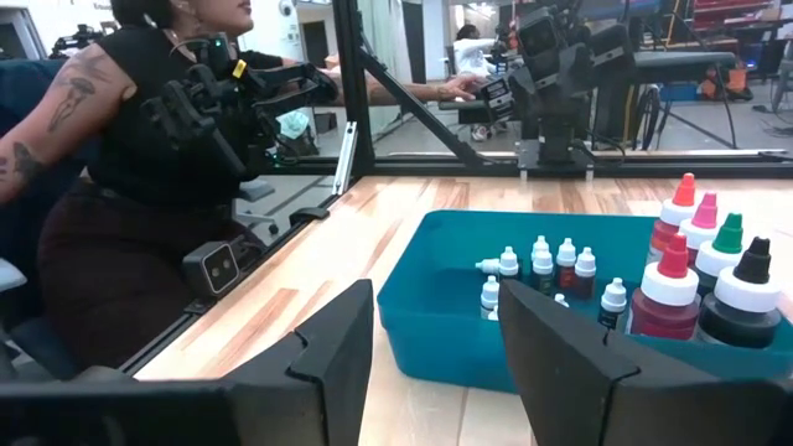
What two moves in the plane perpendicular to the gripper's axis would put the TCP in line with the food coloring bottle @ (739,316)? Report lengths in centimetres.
right 18.4 cm / down 7.3 cm
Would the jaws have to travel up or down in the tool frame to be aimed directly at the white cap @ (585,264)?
down
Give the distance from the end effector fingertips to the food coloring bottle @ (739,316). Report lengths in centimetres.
approximately 22.1 cm
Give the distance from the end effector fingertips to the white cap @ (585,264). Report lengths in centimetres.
approximately 31.0 cm
